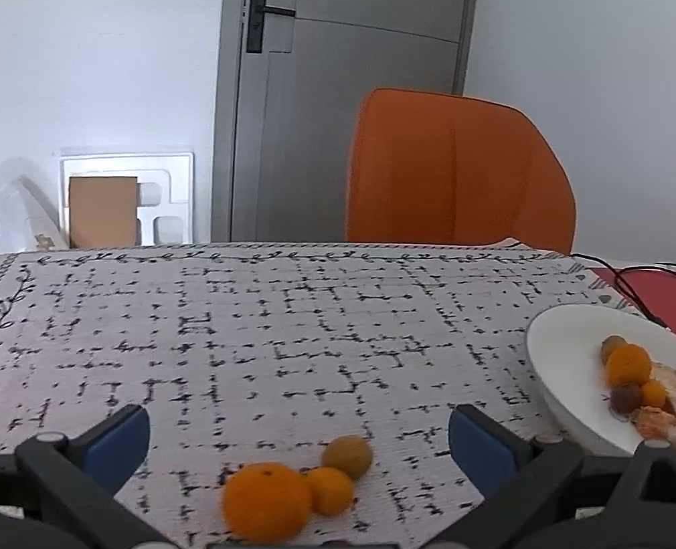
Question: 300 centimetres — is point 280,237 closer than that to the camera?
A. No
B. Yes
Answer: B

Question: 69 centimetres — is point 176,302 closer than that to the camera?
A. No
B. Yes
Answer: B

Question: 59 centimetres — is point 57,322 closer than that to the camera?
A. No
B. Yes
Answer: B

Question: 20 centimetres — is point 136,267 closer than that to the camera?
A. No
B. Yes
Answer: A

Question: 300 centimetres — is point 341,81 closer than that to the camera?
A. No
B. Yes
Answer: B

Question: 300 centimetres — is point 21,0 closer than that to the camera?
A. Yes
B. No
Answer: A

